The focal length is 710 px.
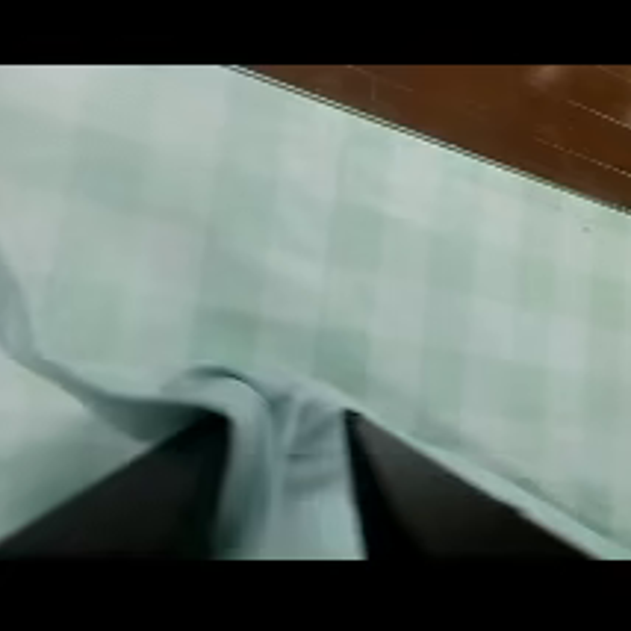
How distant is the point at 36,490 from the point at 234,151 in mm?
208

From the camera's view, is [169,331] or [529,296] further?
[529,296]

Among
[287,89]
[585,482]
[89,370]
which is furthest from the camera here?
[585,482]

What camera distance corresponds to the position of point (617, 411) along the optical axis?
0.541 metres

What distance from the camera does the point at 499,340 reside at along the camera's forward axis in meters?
0.486

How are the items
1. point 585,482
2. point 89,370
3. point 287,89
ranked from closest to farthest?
point 89,370 → point 287,89 → point 585,482

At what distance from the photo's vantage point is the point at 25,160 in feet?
1.128

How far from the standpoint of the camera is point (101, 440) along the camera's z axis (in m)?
0.348

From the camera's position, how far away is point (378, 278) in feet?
1.441

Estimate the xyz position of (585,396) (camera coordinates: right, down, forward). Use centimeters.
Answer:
(19.8, 6.0, 52.4)

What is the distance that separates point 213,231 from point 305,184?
6.8cm

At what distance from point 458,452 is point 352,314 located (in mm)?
119

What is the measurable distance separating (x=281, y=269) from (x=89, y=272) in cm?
10.8

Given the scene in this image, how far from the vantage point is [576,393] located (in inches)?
20.46

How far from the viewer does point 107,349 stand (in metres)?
0.353

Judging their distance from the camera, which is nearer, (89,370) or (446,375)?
(89,370)

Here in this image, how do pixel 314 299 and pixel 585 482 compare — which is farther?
pixel 585 482

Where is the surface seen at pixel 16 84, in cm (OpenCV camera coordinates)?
(-14.8, -11.5, 34.7)

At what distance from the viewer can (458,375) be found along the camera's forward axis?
466 millimetres

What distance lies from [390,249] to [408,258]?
0.57 inches

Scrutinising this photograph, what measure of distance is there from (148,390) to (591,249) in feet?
1.161

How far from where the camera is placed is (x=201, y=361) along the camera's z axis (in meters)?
0.378

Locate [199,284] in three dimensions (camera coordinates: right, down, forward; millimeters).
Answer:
(-63, -17, 380)
